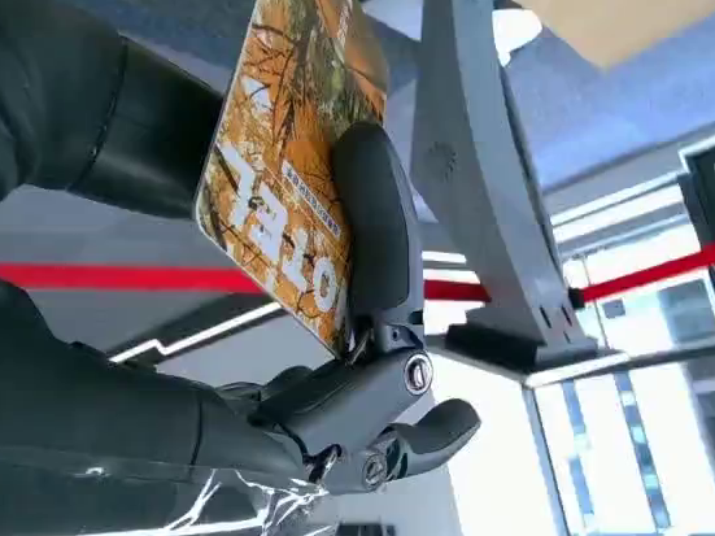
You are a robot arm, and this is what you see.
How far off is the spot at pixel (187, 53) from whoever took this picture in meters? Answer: Approx. 1.57 m
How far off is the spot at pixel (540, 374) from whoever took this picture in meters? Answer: Approx. 1.02 m
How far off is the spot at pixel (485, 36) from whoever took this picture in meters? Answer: Approx. 1.40 m
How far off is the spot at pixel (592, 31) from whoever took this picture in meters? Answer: Approx. 0.47 m
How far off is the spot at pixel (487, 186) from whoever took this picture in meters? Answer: Approx. 1.21 m
